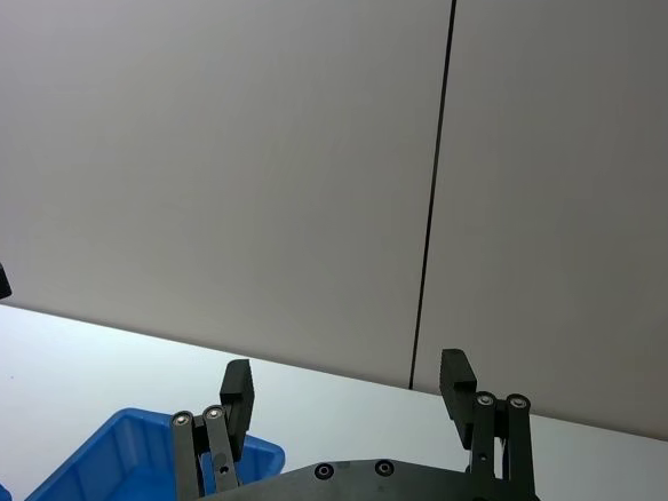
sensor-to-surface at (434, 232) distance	49.5 centimetres
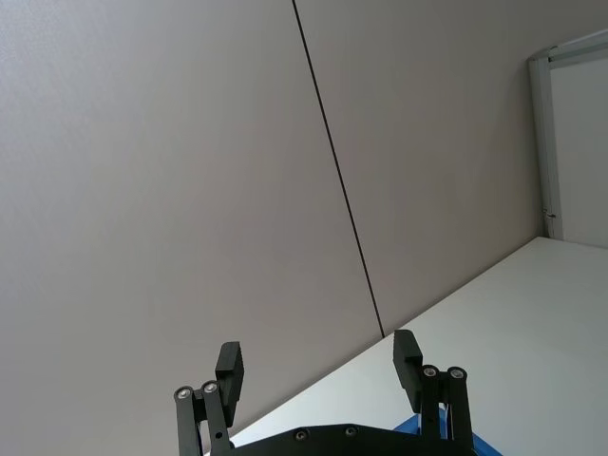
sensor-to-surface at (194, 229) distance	43.6 centimetres
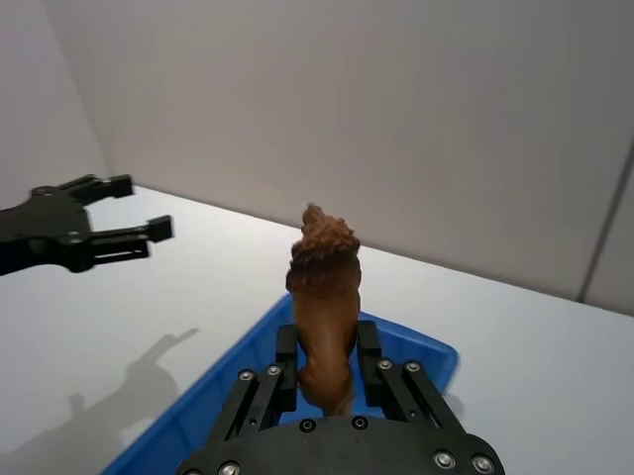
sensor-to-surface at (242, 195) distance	68.0 centimetres
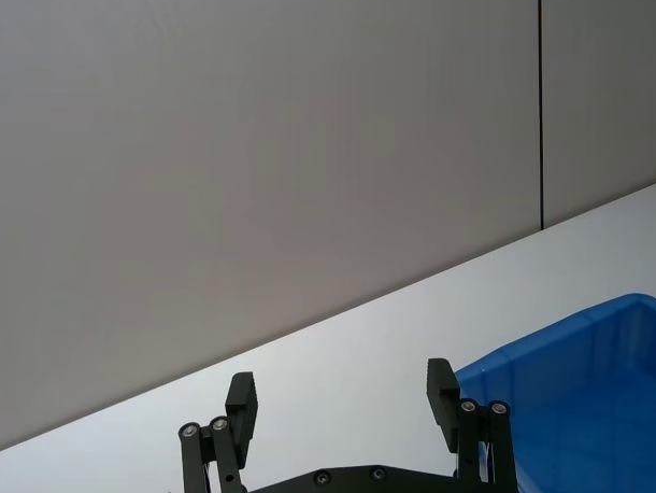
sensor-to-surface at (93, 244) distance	37.1 centimetres
